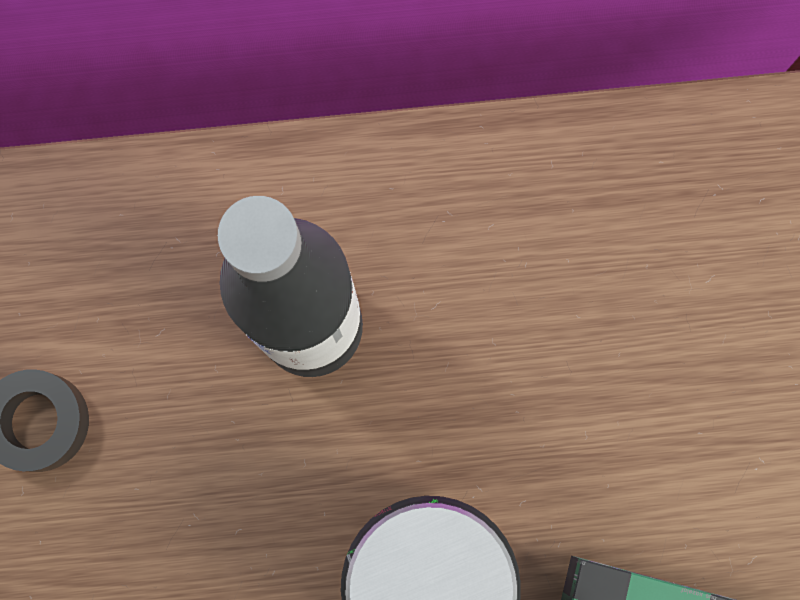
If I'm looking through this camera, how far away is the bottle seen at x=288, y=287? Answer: 460 mm
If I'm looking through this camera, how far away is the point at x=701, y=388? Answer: 643 mm
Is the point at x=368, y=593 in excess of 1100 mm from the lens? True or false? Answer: False
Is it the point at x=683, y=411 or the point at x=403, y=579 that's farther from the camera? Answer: The point at x=683, y=411
